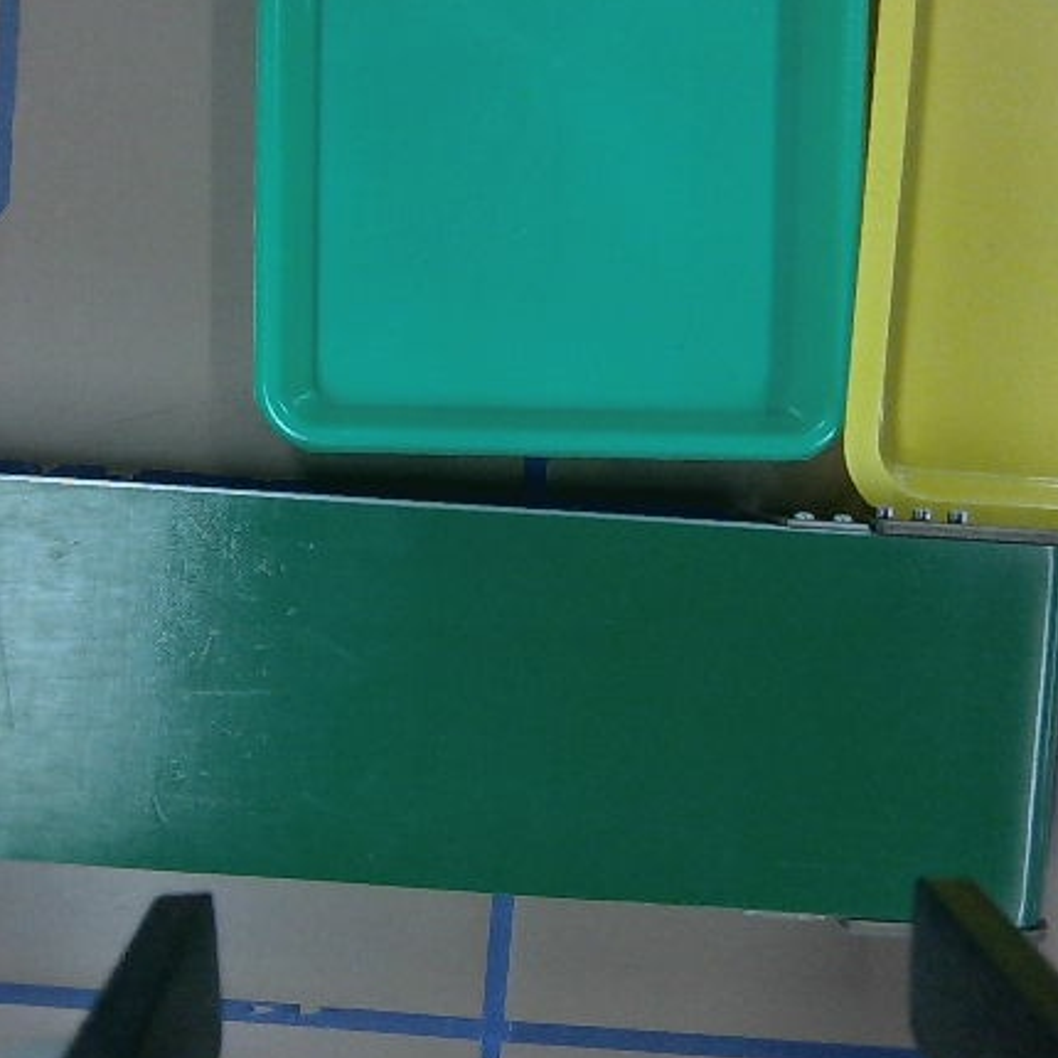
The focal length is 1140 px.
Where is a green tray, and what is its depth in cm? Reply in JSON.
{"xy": [562, 131], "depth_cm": 49.7}
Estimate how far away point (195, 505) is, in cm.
44.0
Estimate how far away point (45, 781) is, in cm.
45.1
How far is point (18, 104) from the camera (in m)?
0.502
